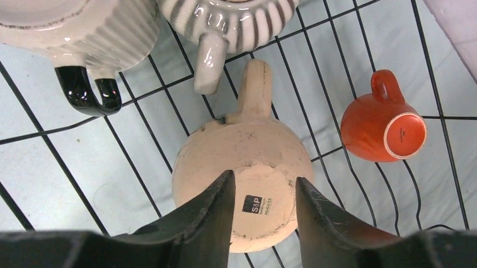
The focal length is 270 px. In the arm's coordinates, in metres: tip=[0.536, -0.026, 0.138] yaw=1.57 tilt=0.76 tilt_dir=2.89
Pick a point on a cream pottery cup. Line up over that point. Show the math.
Cream pottery cup: pixel (244, 143)
Where the gripper would land: (259, 179)
Offset right in the image ≈ -0.007 m
Offset up in the image ≈ 0.021 m
Image right, in the arm's axes = (cos(yaw), sin(yaw)) = (cos(1.57), sin(1.57)) = (0.001, 1.000)
Image up, in the arm's axes = (-sin(yaw), cos(yaw)) = (-1.000, 0.001)
Move = offset right × image right + offset up × image up = -0.007 × (0.001, 1.000) + 0.021 × (-1.000, 0.001) = (-0.021, -0.007) m
Target = tip + move = (0.536, -0.026) + (-0.021, -0.007) = (0.515, -0.033) m
Distance to move = √((-0.021)² + (-0.007)²) = 0.022 m
Lined up to begin with (within 0.02 m)? 0.022 ≥ 0.02, so no
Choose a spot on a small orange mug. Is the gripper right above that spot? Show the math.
Small orange mug: pixel (382, 125)
Where the gripper would land: (259, 179)
Offset right in the image ≈ 0.107 m
Offset up in the image ≈ 0.028 m
Image right, in the arm's axes = (cos(yaw), sin(yaw)) = (cos(1.57), sin(1.57)) = (0.001, 1.000)
Image up, in the arm's axes = (-sin(yaw), cos(yaw)) = (-1.000, 0.001)
Move = offset right × image right + offset up × image up = 0.107 × (0.001, 1.000) + 0.028 × (-1.000, 0.001) = (-0.028, 0.107) m
Target = tip + move = (0.536, -0.026) + (-0.028, 0.107) = (0.508, 0.081) m
Distance to move = √((-0.028)² + 0.107²) = 0.111 m
Lined up (within 0.02 m)? 0.111 ≥ 0.02, so no
